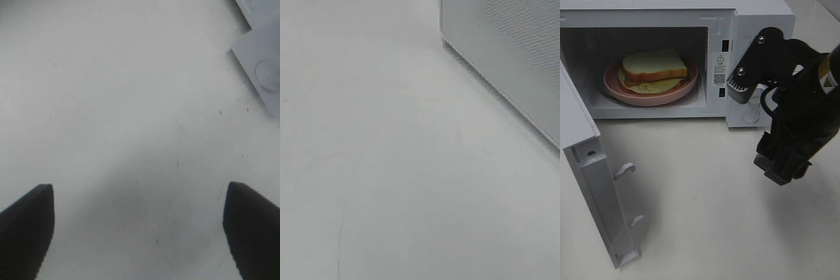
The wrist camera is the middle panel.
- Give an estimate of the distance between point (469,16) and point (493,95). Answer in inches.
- 2.8 in
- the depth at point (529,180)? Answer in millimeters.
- 453 mm
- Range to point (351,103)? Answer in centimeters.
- 51.5 cm
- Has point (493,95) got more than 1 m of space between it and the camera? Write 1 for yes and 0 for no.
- 0
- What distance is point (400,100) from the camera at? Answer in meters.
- 0.515 m
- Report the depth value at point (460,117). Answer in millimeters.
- 499 mm
